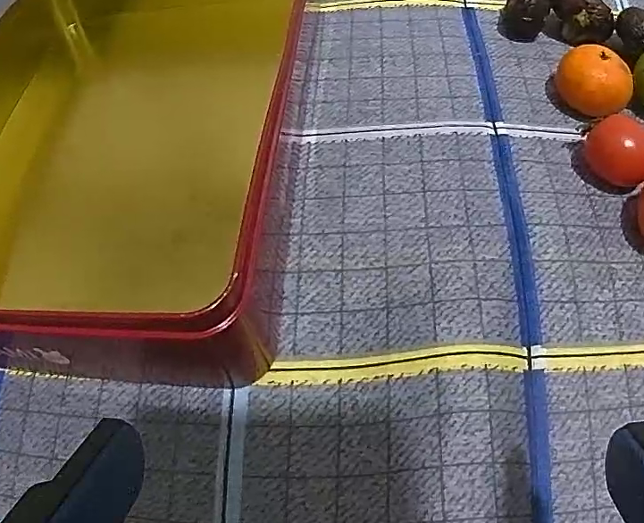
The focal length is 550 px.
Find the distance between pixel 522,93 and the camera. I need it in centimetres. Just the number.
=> 24.5
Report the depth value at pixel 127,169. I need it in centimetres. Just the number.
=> 24.1
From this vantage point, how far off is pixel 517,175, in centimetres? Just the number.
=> 21.7
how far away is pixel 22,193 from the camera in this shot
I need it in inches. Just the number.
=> 9.4
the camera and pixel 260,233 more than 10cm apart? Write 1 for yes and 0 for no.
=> 1
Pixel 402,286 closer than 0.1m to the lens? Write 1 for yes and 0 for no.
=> 0
